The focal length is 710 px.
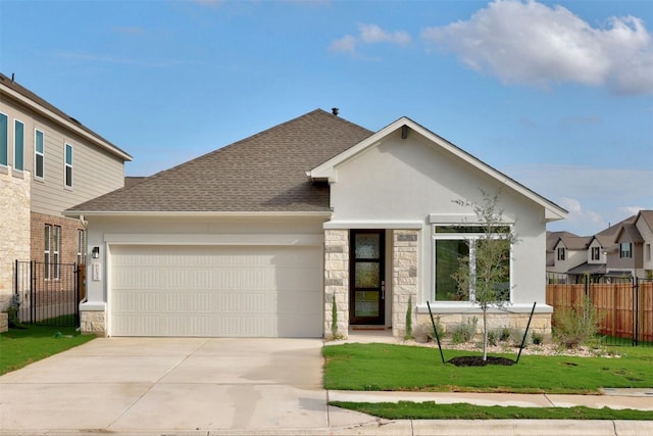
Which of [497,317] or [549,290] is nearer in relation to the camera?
[497,317]

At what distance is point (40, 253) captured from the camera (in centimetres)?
2259

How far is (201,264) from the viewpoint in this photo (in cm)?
1748

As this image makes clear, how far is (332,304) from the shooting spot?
1677cm

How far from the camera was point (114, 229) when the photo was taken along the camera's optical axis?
690 inches

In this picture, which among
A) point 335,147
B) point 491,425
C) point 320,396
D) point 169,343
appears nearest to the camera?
point 491,425

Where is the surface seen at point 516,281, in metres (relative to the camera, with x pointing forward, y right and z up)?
(17.09, 4.57, -1.52)

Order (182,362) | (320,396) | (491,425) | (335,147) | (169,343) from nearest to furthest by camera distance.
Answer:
1. (491,425)
2. (320,396)
3. (182,362)
4. (169,343)
5. (335,147)

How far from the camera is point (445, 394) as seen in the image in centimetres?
1051

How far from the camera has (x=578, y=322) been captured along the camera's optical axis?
15.9 metres

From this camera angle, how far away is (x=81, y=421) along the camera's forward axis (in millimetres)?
9070

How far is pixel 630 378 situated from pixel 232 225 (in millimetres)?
9540

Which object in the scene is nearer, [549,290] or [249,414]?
[249,414]

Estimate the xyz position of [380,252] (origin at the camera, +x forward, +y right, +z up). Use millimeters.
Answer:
(18531, 1394, -903)

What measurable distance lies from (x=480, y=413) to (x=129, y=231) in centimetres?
1097

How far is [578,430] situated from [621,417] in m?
0.80

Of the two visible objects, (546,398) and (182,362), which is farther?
(182,362)

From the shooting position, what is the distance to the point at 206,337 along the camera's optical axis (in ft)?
57.0

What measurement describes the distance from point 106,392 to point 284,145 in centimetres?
1085

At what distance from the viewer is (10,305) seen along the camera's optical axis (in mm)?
20078

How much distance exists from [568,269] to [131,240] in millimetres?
64896

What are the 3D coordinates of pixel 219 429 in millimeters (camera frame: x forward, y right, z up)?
(8672, -1299, -2572)

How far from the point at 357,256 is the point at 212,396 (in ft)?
28.2
